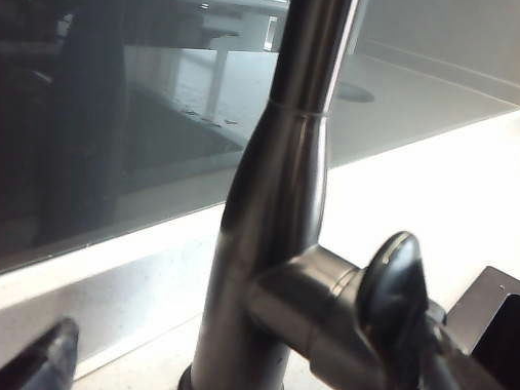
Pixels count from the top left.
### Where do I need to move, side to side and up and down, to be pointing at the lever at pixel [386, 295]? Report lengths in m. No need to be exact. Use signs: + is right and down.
[+0.03, -0.01]

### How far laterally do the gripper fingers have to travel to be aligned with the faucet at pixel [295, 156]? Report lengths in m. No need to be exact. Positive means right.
+0.01

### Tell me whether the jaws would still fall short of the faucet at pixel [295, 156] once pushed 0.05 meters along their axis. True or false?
True

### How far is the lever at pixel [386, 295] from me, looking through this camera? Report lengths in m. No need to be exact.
0.09

